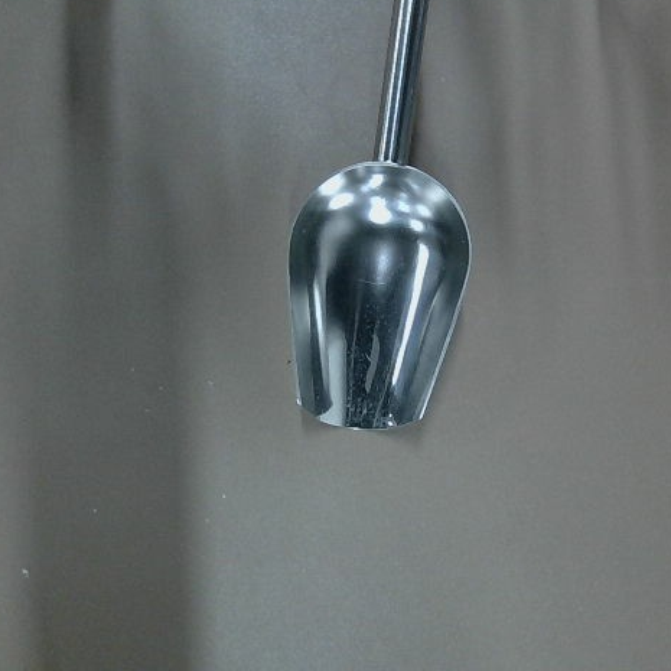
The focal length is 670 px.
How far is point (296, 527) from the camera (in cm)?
37.8
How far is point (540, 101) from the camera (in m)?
0.403
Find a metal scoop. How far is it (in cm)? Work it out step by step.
Pixel: (381, 237)
Endpoints: (305, 204), (456, 204)
Size in pixels = 456 - 305 = 151 px
Actual size: about 7.9 cm
Distance = focal length * actual size / size in pixels = 670 * 7.9 / 151 = 35.1 cm
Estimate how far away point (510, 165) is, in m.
0.400
